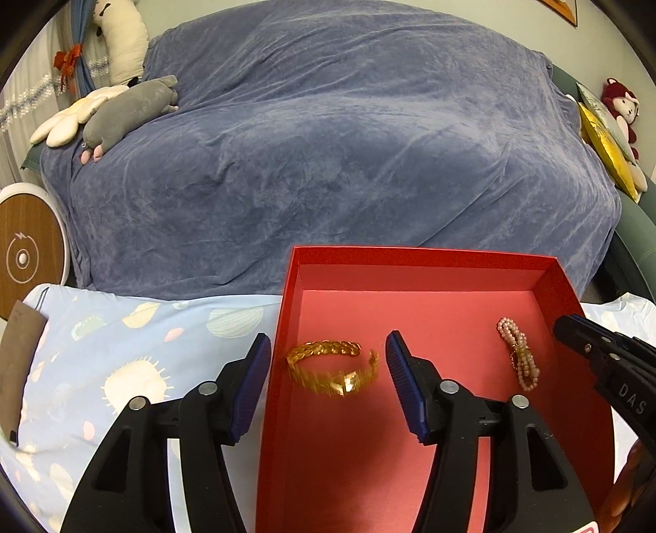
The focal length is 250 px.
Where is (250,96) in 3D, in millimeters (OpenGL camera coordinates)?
(-270, 612, -679)

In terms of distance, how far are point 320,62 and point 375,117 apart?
0.382 m

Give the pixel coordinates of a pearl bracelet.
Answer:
(518,359)

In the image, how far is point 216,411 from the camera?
2.58 inches

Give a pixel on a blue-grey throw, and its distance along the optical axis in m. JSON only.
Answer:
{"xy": [349, 143], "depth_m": 0.486}

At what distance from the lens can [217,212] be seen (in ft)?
1.923

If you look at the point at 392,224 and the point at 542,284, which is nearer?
the point at 542,284

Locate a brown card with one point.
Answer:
(19, 360)

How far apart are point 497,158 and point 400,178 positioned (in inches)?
10.69

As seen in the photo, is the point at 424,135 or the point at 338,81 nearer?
the point at 424,135

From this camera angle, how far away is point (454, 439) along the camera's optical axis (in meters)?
0.050

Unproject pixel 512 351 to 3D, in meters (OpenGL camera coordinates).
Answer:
(0.152, -0.063, -0.165)

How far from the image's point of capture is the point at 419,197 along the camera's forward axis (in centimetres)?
53.2

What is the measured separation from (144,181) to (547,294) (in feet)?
2.723

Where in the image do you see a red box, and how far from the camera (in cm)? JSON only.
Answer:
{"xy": [410, 255], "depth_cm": 17.7}

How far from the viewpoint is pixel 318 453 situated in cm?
13.0

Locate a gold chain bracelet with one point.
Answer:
(331, 369)

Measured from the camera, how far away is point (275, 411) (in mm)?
118

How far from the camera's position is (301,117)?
51.1 cm

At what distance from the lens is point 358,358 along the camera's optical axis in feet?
0.563

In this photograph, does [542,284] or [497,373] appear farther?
[542,284]

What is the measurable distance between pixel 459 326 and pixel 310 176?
450 millimetres
